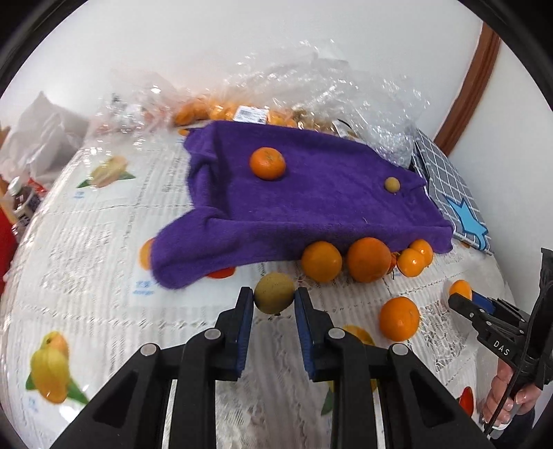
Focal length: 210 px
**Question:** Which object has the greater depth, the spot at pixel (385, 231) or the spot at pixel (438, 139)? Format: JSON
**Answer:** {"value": "spot at pixel (438, 139)"}

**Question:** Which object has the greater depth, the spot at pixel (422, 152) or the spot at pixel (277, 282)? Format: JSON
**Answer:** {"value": "spot at pixel (422, 152)"}

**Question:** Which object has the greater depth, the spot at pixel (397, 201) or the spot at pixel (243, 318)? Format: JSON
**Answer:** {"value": "spot at pixel (397, 201)"}

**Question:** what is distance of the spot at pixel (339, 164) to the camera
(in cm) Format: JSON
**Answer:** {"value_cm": 32}

